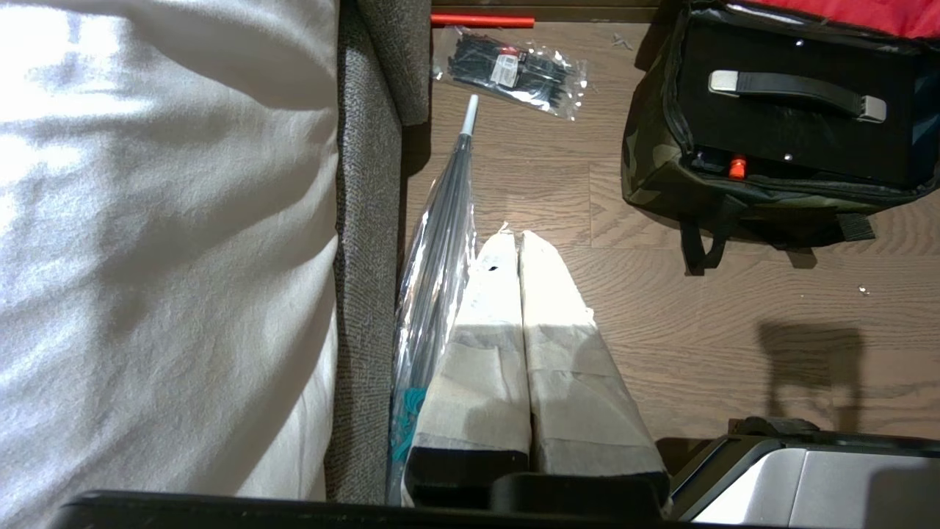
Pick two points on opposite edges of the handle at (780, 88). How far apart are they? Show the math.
True size: about 20.6 cm
Endpoints: (710, 75), (886, 109)
Size in the image = sqrt((886 - 710)^2 + (109 - 75)^2) = 179 px
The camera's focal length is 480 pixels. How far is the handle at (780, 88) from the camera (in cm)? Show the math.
Distance = focal length * true size / size in the image = 480 * 20.6 / 179 = 55.2 cm
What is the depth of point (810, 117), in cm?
55.4
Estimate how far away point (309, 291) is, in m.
0.290
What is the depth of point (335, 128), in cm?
35.9
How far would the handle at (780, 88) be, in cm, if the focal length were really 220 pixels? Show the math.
Distance = focal length * true size / size in the image = 220 * 20.6 / 179 = 25.3 cm
